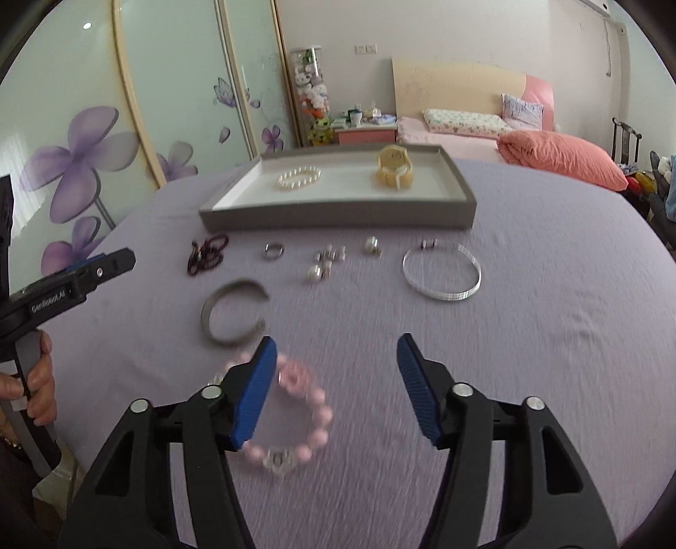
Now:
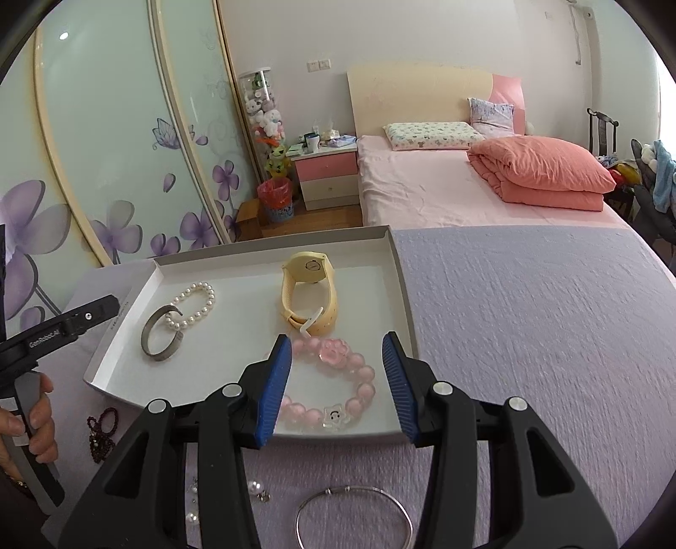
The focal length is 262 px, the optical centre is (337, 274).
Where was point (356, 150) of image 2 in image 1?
[395, 129]
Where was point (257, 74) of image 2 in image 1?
[308, 51]
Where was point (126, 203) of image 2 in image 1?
[186, 145]
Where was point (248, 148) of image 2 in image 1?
[292, 118]
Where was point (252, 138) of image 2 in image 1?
[297, 109]
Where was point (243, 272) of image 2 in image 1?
[339, 164]
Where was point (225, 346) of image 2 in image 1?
[334, 192]
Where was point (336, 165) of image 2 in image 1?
[376, 140]
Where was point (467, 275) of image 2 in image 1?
[489, 179]
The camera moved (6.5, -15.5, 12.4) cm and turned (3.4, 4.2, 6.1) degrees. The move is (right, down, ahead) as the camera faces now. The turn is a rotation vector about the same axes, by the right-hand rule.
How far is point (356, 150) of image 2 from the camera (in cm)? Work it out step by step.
Same point in image 1: (395, 129)
Lens distortion: too large to triangulate
Estimated depth ≈ 165.0 cm
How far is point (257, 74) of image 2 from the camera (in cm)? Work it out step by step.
Same point in image 1: (308, 51)
Lens distortion: too large to triangulate
Estimated depth ≈ 143.1 cm
